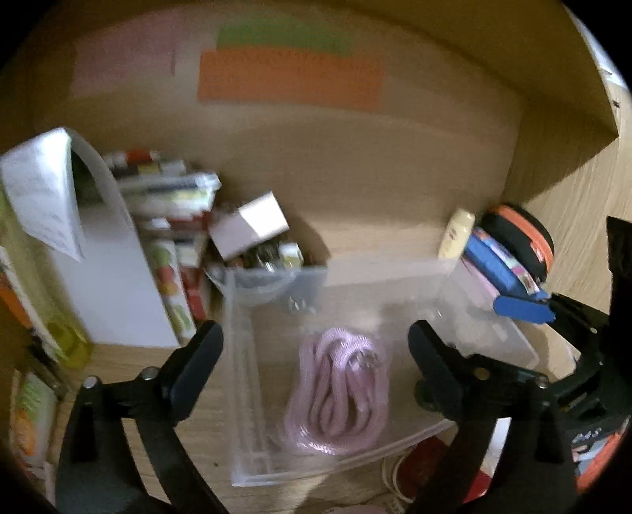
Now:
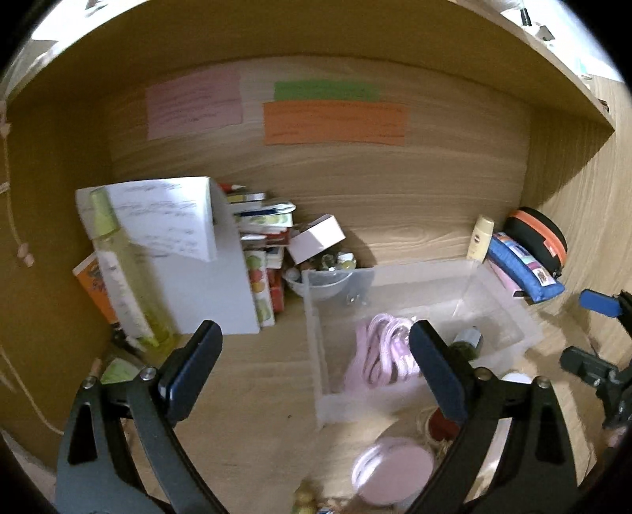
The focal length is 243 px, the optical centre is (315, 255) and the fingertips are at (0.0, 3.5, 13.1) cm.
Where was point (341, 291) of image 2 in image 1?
[281, 295]
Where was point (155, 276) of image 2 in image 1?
[55, 274]
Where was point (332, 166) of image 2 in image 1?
[282, 132]
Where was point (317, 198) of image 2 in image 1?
[261, 172]
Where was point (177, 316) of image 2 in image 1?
[85, 322]
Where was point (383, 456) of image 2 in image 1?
out of view
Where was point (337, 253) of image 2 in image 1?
[278, 244]
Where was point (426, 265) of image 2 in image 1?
[392, 262]
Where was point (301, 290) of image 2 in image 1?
[225, 295]
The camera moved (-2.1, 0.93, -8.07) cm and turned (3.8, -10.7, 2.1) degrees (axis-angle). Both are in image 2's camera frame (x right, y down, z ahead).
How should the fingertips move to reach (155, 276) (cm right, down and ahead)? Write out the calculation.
Same point in image 1: (55, 274)
Lens distortion: too large to triangulate
Depth ≈ 24.6 cm
Right of the camera ≈ -19.2 cm
Down from the camera ≈ 2.5 cm
Offset = (right, down, depth) - fingertips = (-19.2, 2.5, 24.6) - (0.0, 3.5, 13.1) = (-19.2, -1.0, 11.5) cm
Would the fingertips close on that exact spot? no
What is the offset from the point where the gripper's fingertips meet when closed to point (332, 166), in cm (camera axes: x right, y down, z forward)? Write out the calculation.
Same point in image 1: (282, 132)
Lens distortion: too large to triangulate
Depth ≈ 33.5 cm
Right of the camera ≈ 2.5 cm
Down from the camera ≈ -13.0 cm
Offset = (right, down, depth) - fingertips = (2.5, -13.0, 33.5) - (0.0, 3.5, 13.1) = (2.5, -16.5, 20.4) cm
Would the fingertips close on that exact spot? no
